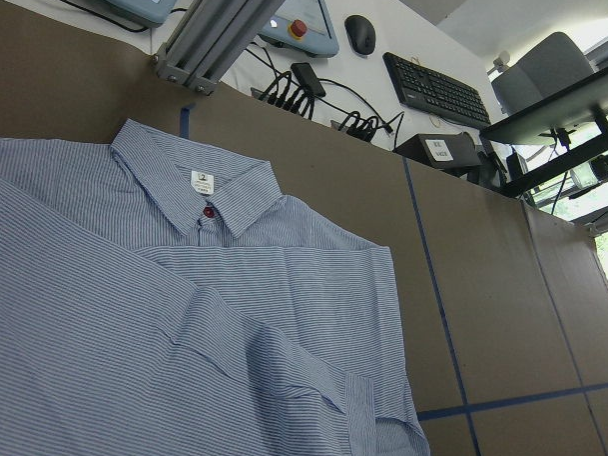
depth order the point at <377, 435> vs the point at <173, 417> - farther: point at <377, 435>
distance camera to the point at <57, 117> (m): 0.414
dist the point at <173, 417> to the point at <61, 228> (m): 0.177
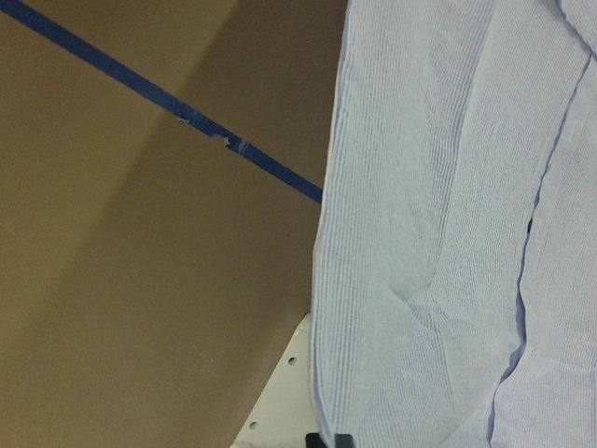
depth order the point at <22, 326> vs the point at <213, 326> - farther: point at <213, 326>
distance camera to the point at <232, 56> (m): 0.277
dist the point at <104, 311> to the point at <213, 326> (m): 0.074
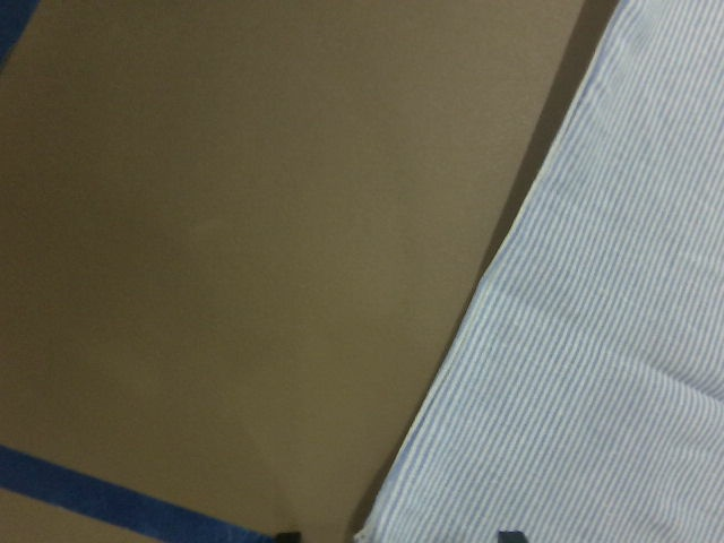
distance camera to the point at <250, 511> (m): 0.140
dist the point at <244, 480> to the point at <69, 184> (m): 0.088
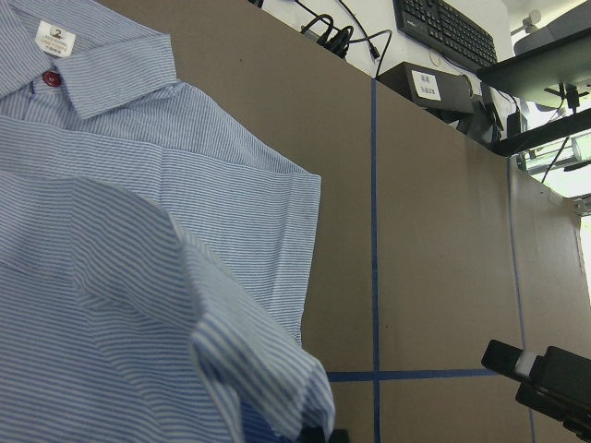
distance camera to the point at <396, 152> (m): 0.616
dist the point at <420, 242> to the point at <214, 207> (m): 0.332
